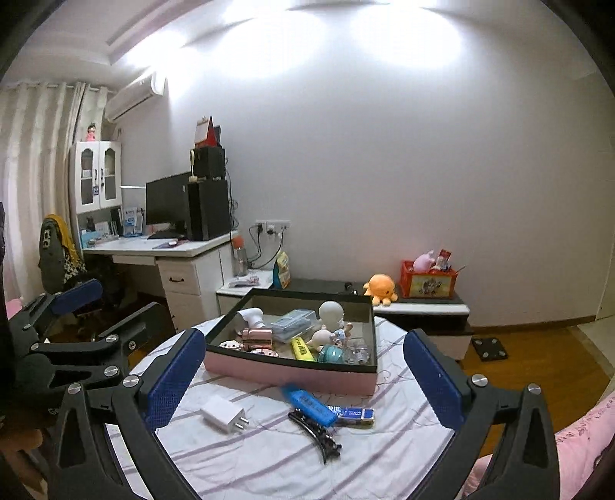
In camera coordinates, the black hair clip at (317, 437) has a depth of 231 mm.
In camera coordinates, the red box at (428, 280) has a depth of 1210 mm.
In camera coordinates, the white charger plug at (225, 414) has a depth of 249 mm.
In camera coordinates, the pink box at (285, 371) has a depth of 317 mm.
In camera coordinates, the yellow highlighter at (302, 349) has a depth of 392 mm.
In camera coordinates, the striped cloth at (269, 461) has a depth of 200 mm.
